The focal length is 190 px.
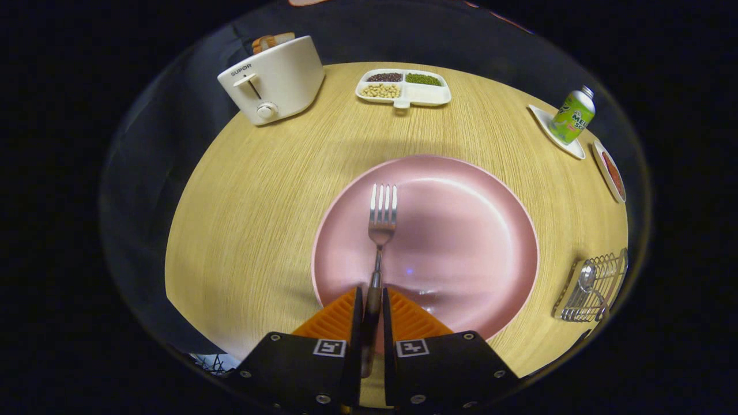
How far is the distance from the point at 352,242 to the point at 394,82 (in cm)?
31.8

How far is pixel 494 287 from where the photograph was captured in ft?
0.474

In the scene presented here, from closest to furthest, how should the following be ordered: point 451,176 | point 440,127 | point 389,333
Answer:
point 389,333 < point 451,176 < point 440,127

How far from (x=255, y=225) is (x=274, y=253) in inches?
2.04

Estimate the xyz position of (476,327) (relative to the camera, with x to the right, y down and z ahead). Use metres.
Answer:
(0.096, 0.120, 0.126)

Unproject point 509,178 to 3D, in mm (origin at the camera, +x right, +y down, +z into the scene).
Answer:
(172, -53, 190)

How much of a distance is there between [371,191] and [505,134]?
24.4 centimetres

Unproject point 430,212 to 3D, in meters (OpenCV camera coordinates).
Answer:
(0.056, -0.002, 0.179)

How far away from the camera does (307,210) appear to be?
20.2 cm

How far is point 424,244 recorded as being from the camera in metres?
0.171

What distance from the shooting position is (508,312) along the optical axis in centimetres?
11.8

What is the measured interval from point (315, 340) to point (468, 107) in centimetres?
38.1

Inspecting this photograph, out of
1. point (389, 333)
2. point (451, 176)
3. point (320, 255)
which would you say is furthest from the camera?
point (451, 176)

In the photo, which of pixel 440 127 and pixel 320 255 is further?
pixel 440 127

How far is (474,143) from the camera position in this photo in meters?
0.215

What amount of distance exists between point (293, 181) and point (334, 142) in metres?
0.081

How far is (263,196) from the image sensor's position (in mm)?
216

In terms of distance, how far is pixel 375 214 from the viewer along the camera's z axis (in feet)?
0.588

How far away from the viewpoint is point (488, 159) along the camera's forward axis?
204 mm

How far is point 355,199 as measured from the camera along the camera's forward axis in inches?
6.95

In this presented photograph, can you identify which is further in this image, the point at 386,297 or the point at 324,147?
the point at 324,147

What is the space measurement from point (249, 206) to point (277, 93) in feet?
0.652

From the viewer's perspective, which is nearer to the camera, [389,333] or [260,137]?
[389,333]
